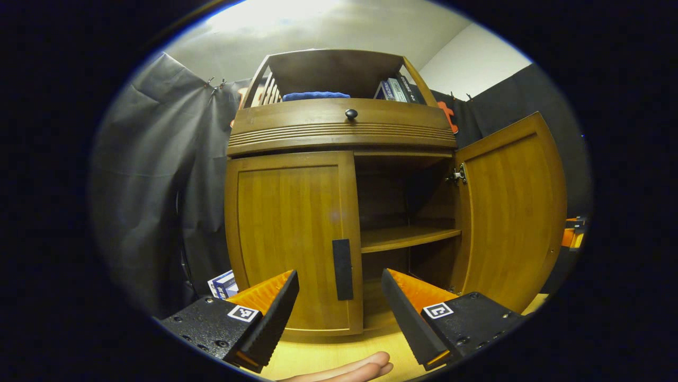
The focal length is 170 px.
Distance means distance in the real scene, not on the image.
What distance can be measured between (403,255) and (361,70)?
2.984 feet

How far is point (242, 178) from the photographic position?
11.71 inches

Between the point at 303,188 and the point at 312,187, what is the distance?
0.017m

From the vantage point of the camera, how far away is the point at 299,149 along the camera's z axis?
312mm

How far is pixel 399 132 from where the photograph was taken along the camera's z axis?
0.318 metres

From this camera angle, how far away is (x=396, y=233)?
448mm

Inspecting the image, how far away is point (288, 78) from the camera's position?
55.6 cm

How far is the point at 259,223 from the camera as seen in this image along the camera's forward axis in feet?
0.954

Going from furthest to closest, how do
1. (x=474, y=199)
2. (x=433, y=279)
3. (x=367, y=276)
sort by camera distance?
1. (x=367, y=276)
2. (x=433, y=279)
3. (x=474, y=199)

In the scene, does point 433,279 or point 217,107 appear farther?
point 217,107

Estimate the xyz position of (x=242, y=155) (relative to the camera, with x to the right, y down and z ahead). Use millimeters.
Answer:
(-200, -90, 302)

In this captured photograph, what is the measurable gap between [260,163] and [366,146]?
0.211 meters

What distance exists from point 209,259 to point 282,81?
932 mm

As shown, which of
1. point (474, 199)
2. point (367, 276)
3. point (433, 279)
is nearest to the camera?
point (474, 199)

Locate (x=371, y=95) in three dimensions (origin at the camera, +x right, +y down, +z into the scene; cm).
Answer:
(16.3, -55.1, 70.3)

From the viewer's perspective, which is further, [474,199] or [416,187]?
[416,187]

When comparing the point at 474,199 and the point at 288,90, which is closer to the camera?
the point at 474,199

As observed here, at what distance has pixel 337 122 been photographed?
0.314 metres

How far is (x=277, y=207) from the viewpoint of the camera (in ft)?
0.975

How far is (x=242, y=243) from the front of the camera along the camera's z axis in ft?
0.925

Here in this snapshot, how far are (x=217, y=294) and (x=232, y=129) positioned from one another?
0.455m

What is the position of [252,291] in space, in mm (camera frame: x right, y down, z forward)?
(-63, 81, 92)

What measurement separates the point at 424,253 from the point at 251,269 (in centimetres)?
54.8
